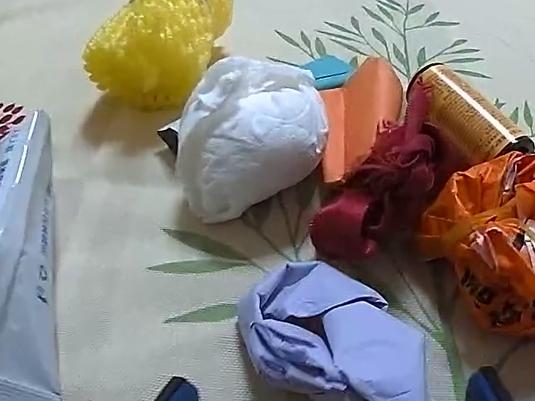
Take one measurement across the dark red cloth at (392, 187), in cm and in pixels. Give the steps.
Physical span ≈ 2.3 cm
Edges: (361, 163), (423, 211)
Apparent span = √((423 − 361)² + (211 − 163)²) = 78 px
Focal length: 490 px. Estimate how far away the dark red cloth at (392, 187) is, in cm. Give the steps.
Distance = focal length × physical span ÷ apparent span = 490 × 2.3 ÷ 78 = 14.4 cm
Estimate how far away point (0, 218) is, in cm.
11.2
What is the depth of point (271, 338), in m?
0.113
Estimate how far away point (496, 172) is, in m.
0.142
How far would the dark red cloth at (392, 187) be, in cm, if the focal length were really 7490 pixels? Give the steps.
Distance = focal length × physical span ÷ apparent span = 7490 × 2.3 ÷ 78 = 220.9 cm
